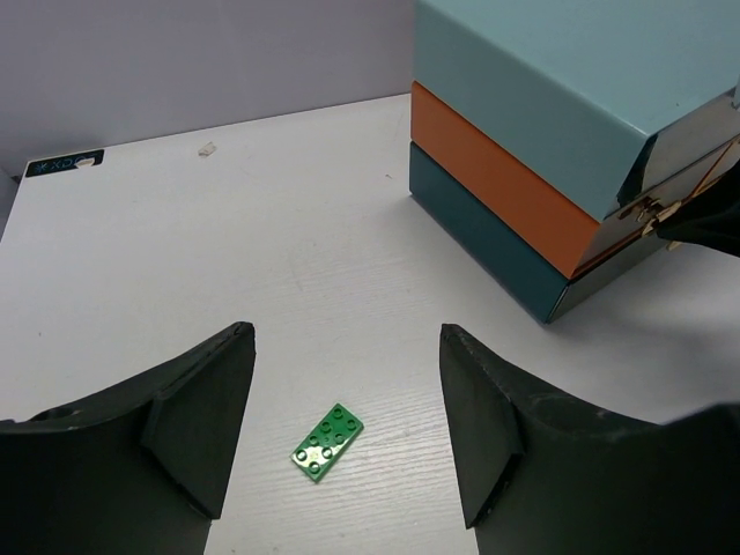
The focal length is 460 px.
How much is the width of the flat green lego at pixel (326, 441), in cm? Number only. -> 3.4
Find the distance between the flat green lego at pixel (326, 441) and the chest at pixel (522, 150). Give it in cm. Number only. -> 29.4
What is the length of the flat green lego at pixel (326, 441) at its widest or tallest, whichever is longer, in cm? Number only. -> 6.5
